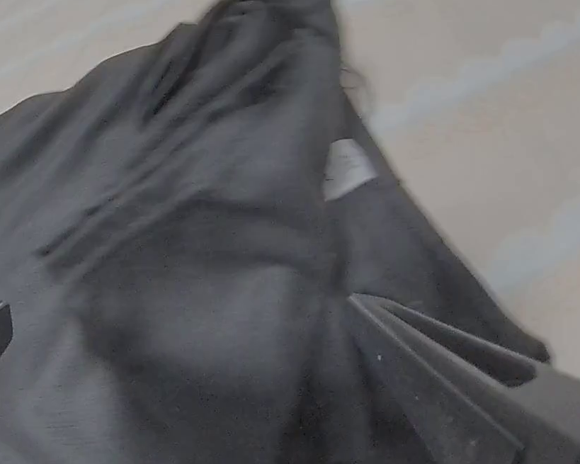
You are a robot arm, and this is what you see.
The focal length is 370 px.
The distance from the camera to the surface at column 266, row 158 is 12.6 cm.
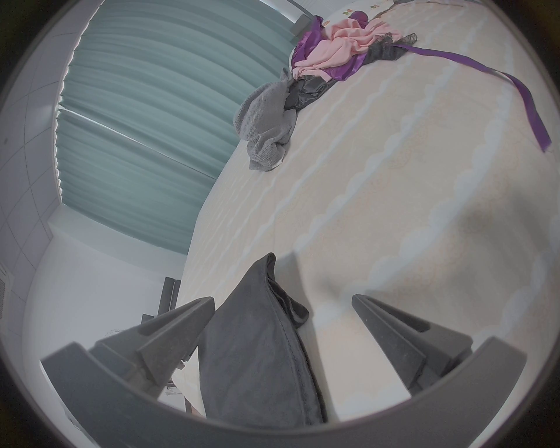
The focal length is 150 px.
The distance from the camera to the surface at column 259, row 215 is 26.9 cm.
